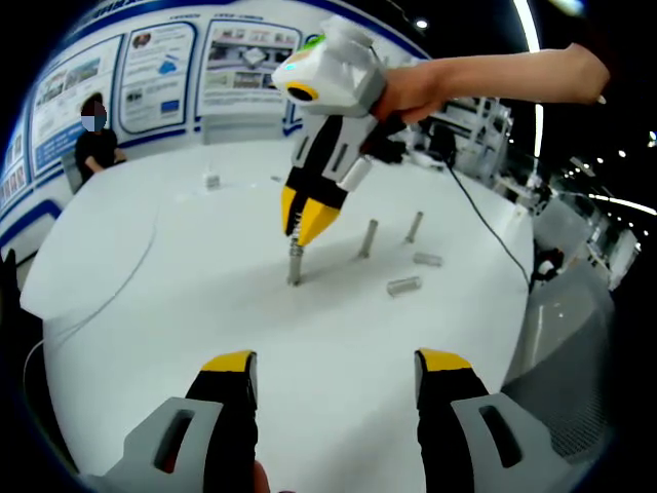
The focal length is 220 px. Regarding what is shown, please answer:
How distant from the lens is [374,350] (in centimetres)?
19.7

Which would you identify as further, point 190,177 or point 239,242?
point 190,177

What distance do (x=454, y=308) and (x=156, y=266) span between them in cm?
40.7

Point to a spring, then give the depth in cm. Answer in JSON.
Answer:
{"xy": [296, 247], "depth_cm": 21.7}

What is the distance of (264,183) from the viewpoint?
1.581 feet

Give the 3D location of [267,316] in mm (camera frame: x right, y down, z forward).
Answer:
(-66, 66, 207)

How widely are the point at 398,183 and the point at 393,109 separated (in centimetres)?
56.5

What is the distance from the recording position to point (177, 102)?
1184 millimetres

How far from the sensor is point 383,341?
0.680ft

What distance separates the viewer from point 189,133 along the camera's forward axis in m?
1.45

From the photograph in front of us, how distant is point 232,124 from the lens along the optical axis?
82.6 centimetres

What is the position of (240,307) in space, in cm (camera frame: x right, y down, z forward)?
(-9.6, 5.9, 20.8)

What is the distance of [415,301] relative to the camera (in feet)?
0.86

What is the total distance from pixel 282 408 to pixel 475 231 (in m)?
0.60

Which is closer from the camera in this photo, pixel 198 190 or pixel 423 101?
pixel 423 101

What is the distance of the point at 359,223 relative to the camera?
15.77 inches

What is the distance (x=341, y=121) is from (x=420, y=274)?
23.9 centimetres
